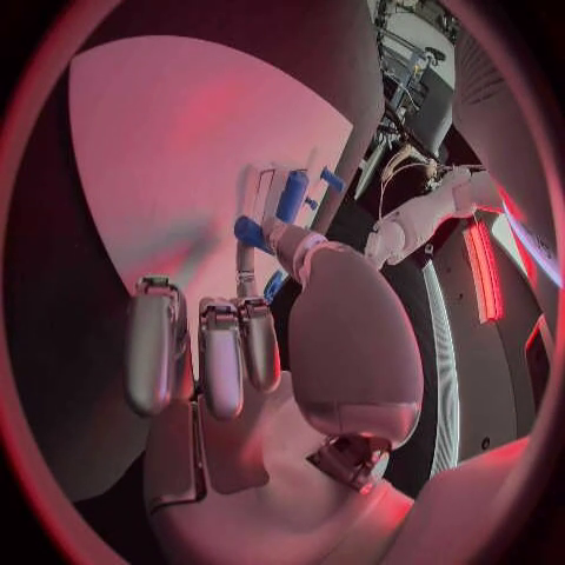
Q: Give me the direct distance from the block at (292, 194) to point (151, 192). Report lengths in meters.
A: 0.125
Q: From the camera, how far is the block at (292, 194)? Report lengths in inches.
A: 6.0
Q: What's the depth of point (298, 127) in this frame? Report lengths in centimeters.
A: 13.4
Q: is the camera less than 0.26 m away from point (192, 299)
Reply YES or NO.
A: YES
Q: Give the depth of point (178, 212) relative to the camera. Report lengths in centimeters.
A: 8.6
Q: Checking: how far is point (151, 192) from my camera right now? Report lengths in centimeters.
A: 6.4
